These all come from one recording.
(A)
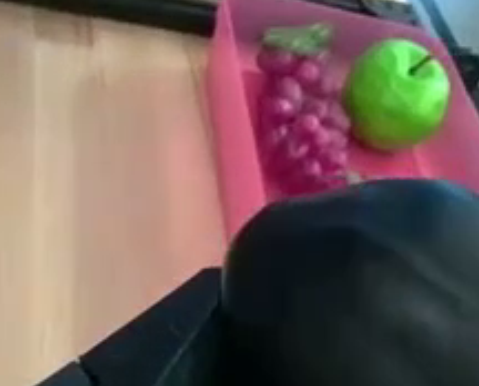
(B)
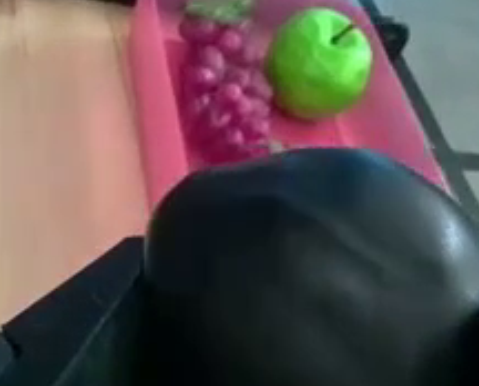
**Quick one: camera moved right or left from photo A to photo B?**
right

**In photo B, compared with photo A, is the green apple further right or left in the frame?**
left

